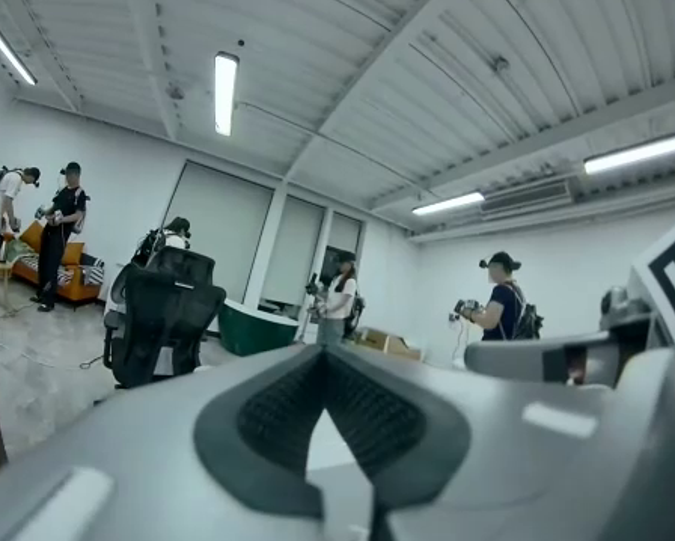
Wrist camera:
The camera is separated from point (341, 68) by 55.4 inches.
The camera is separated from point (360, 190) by 147.7 inches.
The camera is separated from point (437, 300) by 166.1 inches.
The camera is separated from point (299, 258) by 149.6 inches.
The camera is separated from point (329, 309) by 89.8 inches.
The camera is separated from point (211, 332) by 120.1 inches.
